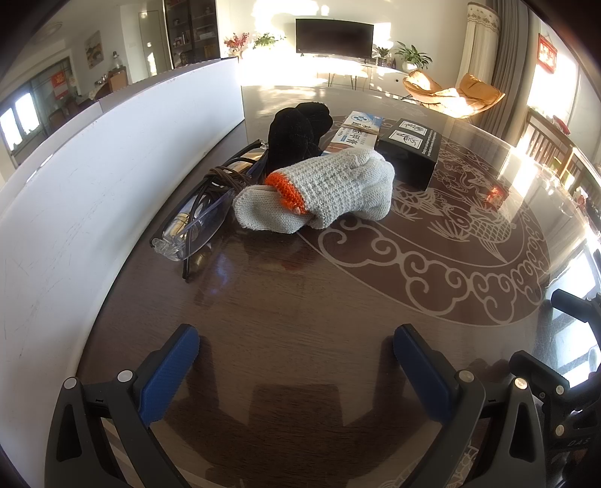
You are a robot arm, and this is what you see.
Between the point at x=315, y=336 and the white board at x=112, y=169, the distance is 6.5 inches.
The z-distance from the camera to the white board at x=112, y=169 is 4.3 inches.
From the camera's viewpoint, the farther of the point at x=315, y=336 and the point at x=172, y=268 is the point at x=172, y=268.
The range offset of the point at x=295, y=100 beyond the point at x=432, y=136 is 5.9 inches.
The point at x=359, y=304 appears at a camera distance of 5.0 inches.
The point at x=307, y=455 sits 3.2 inches from the camera.
